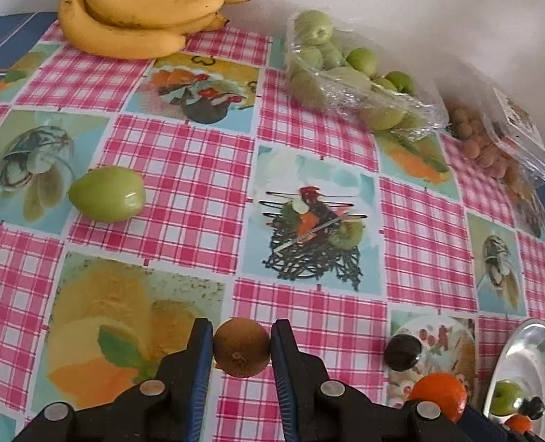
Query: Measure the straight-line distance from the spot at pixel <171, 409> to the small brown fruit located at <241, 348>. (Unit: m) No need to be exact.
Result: Approx. 0.05m
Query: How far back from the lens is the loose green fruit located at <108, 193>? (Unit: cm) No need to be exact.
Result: Approx. 18cm
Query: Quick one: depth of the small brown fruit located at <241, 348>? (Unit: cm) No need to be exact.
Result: Approx. 11cm
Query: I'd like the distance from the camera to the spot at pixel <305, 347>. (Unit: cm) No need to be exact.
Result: Approx. 20cm
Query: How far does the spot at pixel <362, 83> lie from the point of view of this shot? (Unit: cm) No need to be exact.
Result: Approx. 27cm
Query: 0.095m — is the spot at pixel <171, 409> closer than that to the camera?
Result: Yes
